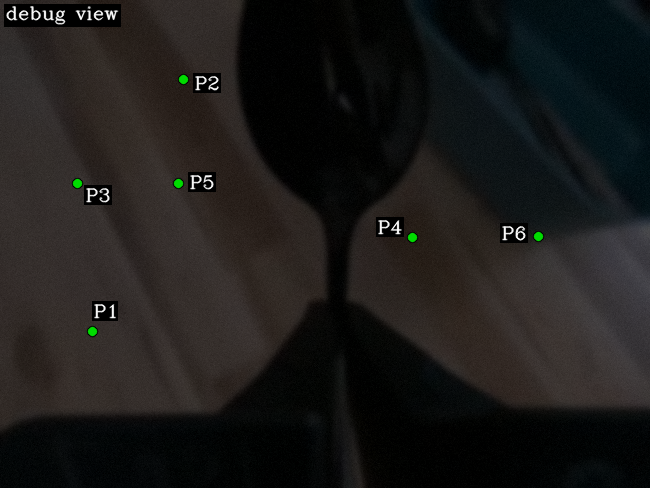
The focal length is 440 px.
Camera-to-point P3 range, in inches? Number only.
9.8
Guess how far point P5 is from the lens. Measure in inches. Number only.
10.1
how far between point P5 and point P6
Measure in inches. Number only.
8.5
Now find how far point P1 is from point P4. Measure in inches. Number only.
7.3
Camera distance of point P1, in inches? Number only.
8.9
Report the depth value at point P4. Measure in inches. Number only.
10.4
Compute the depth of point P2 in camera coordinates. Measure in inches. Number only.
10.9
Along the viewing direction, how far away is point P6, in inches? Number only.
10.6
